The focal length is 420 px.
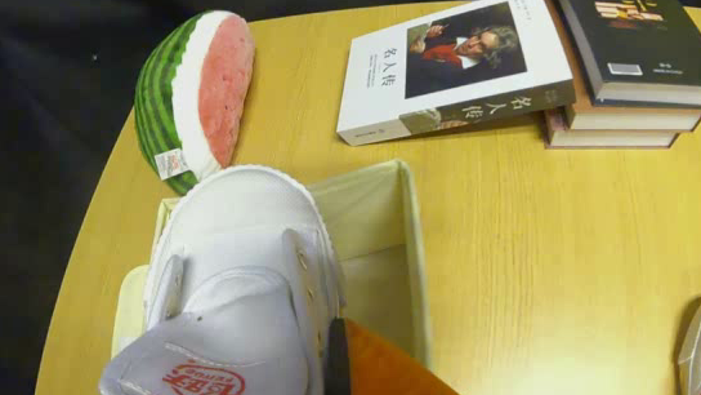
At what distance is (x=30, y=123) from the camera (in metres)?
0.77

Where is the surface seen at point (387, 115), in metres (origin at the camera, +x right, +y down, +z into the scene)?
(0.041, -0.102, 0.455)

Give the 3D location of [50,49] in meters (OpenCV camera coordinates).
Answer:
(-0.676, -0.368, 0.724)

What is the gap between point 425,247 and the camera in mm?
428

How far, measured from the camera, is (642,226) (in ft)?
1.24

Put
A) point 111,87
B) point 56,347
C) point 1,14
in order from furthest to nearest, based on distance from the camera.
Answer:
1. point 111,87
2. point 1,14
3. point 56,347

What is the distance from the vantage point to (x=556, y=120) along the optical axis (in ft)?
1.38

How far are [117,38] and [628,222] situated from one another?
97.1 centimetres

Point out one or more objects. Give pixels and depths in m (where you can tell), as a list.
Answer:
- white shoe (236, 296)
- open storage box (384, 231): 0.376 m

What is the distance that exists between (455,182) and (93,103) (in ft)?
2.93

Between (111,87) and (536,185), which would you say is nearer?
(536,185)

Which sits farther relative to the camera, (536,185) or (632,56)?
(536,185)

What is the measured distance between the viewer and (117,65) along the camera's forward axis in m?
0.82

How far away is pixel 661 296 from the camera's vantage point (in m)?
0.34

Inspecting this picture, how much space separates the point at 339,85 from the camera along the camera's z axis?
55.5 cm

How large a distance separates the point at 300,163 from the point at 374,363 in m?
0.42

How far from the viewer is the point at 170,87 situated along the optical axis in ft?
1.54

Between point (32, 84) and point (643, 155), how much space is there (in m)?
1.17
